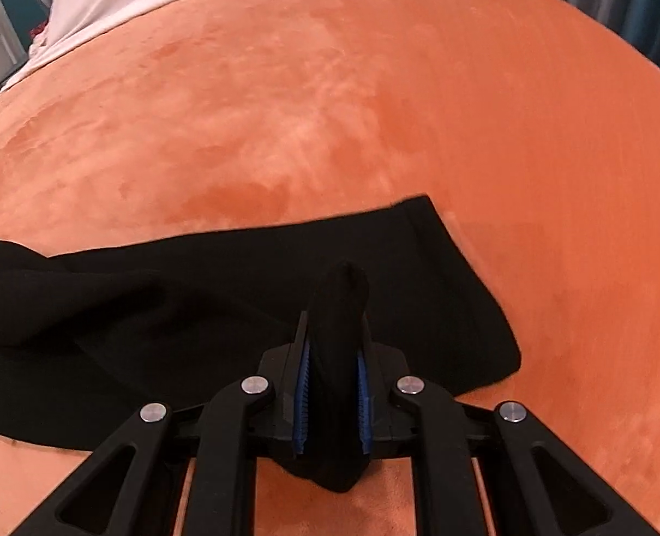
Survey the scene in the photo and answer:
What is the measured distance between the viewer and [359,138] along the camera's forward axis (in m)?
0.246

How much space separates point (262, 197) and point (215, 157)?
0.222 ft

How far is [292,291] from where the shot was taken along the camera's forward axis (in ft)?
0.589

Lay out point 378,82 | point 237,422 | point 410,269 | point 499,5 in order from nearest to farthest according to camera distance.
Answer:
point 237,422 → point 410,269 → point 378,82 → point 499,5

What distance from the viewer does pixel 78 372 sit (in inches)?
6.29

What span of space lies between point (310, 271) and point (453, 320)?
0.081 meters

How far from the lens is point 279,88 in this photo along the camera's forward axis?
296 millimetres

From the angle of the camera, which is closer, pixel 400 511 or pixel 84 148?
pixel 400 511

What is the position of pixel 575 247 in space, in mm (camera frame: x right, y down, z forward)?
(165, -9, 180)

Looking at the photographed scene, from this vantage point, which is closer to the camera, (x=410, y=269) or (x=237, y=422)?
(x=237, y=422)

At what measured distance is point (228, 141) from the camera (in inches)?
10.31

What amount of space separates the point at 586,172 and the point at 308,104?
0.834 feet

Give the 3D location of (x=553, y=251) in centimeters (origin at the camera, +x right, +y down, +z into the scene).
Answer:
(14.5, -0.7, 18.2)

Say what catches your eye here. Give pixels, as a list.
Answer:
- pants (172, 316)

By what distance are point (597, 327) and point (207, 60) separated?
19.49 inches

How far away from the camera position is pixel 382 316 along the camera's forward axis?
167 millimetres

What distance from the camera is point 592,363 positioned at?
0.473 ft

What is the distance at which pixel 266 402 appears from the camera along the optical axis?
74mm
